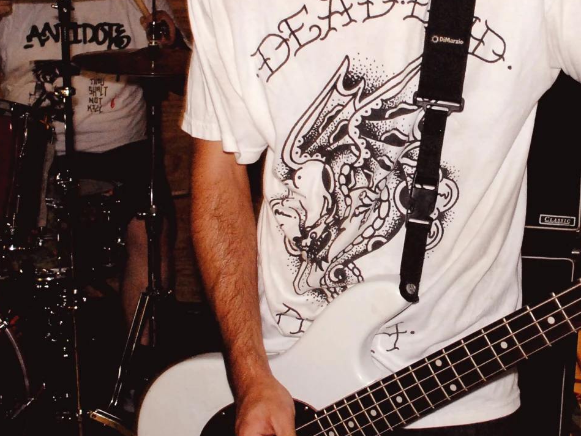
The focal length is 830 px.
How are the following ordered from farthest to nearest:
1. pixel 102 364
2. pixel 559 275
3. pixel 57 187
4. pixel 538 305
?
pixel 102 364 → pixel 57 187 → pixel 559 275 → pixel 538 305

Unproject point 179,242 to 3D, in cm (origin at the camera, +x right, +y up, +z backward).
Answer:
(-53, -11, -423)

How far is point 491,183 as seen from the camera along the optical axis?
1373 millimetres

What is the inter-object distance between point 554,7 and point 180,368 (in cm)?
97

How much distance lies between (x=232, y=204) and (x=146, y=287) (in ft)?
7.13

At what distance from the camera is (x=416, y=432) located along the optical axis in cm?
144

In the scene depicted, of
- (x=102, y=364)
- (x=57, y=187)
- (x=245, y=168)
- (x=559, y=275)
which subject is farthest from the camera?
(x=102, y=364)

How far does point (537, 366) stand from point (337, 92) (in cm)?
144

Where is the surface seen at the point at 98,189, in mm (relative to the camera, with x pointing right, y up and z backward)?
(-686, 113, -3178)

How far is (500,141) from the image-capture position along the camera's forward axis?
52.9 inches

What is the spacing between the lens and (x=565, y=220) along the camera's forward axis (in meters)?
2.44

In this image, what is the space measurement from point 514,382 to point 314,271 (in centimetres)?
40

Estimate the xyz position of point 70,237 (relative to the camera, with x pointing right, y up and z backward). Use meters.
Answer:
(-0.67, -0.05, -2.74)

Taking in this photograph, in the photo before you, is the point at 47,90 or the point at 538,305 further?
the point at 47,90

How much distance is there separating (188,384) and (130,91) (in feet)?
7.04

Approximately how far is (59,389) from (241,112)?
5.85 feet

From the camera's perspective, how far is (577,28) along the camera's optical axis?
128cm

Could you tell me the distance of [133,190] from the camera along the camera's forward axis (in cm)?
339

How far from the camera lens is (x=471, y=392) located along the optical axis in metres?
1.38

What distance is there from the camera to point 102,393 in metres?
3.22

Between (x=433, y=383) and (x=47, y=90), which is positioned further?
(x=47, y=90)

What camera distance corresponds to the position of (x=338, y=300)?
140 centimetres
